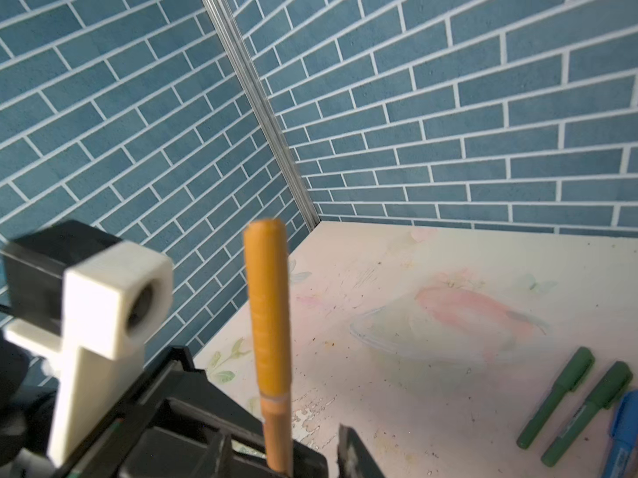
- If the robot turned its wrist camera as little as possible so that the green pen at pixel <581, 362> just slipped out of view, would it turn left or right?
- left
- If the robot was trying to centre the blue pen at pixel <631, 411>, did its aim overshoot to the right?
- no
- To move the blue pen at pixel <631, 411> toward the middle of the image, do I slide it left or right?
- left
